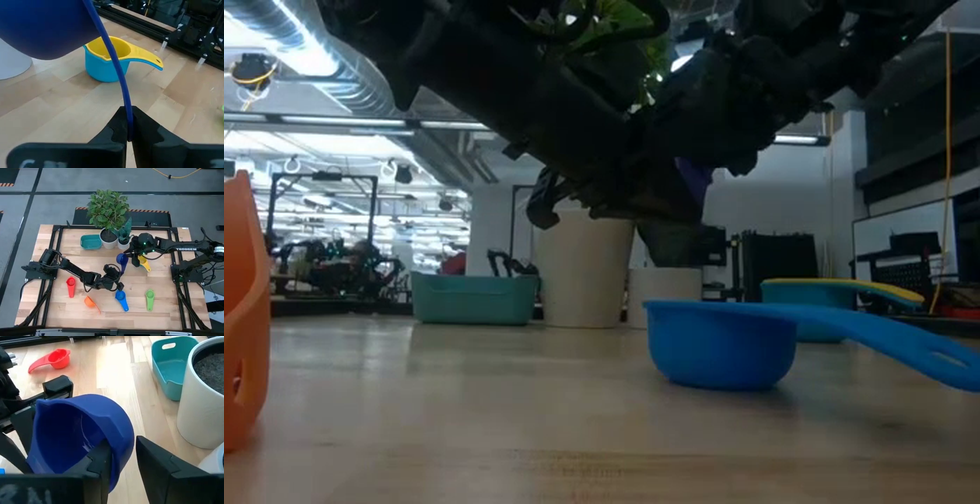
Taking depth into account, the spot at pixel x=139, y=459 and the basket near x=171, y=365 are 375 millimeters apart.
The red cup near x=51, y=360 has a depth from the camera of 434 millimeters.
Seen from the camera, the basket near x=171, y=365 lies at a depth of 402 millimeters.
distance from the large white pot near x=216, y=401 to the red cup near x=51, y=360 is roughly 421 millimeters
